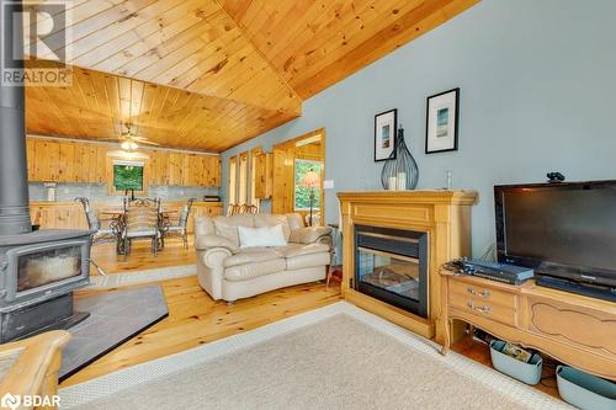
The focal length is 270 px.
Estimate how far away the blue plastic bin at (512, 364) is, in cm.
164.5
